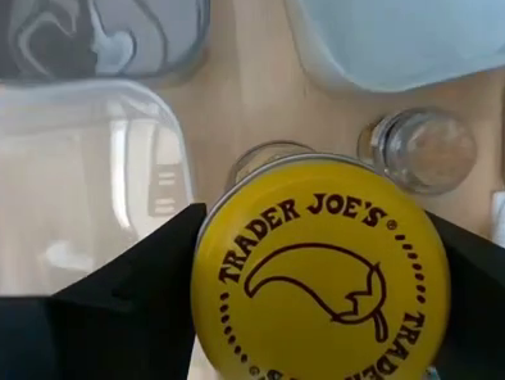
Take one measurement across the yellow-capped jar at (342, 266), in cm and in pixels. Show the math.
True span ≈ 4.5 cm
Endpoints: (192, 266), (447, 266)
Span in pixels = 447 − 192 = 255 px
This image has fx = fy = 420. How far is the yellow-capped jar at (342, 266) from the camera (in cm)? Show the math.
Depth = focal length × true span / span in pixels = 420 × 4.5 / 255 = 7.4 cm
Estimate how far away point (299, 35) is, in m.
0.224
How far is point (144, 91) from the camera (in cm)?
22.6
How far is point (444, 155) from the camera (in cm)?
17.6
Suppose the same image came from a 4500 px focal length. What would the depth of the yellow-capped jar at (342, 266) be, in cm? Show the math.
Depth = focal length × true span / span in pixels = 4500 × 4.5 / 255 = 79.4 cm
